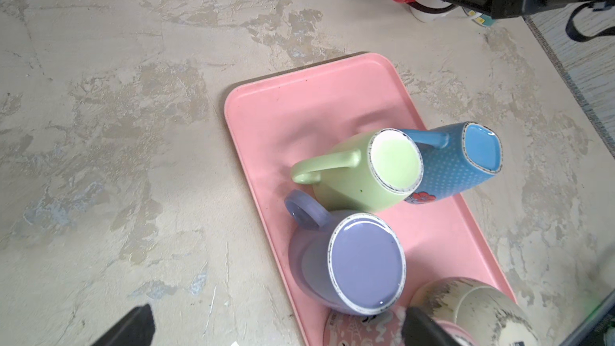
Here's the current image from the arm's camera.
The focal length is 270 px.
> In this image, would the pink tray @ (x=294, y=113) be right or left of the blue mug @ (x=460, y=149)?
Left
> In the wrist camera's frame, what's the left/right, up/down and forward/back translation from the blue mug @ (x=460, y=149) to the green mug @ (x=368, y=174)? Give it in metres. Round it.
Left 0.10m; down 0.02m; back 0.03m
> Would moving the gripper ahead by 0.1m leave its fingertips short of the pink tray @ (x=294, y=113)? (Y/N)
Y
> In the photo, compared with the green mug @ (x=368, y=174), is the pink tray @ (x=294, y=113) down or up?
Up
